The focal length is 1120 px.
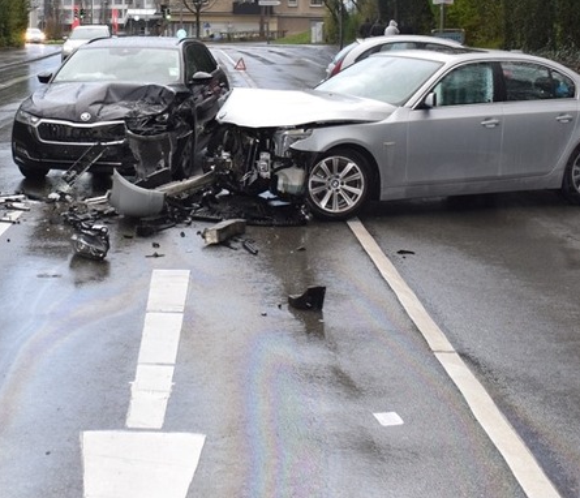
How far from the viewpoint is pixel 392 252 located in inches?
357

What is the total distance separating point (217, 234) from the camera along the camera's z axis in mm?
9209

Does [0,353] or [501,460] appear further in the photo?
[0,353]

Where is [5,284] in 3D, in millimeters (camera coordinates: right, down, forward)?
(-1966, 248, 7703)

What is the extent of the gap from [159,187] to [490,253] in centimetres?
322

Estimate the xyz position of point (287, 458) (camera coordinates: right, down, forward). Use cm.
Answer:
(-1, 89, 477)

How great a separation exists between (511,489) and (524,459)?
1.14 feet

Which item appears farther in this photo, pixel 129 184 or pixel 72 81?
pixel 72 81

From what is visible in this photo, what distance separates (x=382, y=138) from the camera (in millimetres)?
10203

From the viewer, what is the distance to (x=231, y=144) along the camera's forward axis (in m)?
10.6

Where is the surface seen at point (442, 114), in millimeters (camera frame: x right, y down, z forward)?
(1438, -1273, 10563)

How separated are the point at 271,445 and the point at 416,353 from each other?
1654mm

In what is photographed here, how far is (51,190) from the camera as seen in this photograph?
38.4 feet

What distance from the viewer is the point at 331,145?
32.8 ft

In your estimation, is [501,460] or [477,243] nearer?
[501,460]

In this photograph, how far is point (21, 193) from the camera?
1149 cm

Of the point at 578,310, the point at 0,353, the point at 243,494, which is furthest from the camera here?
the point at 578,310

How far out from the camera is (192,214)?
33.9 ft

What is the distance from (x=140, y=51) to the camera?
545 inches

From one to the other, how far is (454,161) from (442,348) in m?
4.40

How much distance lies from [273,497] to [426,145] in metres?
6.47

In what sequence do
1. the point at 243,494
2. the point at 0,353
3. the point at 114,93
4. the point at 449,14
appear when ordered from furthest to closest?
the point at 449,14
the point at 114,93
the point at 0,353
the point at 243,494

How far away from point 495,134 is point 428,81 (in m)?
0.83
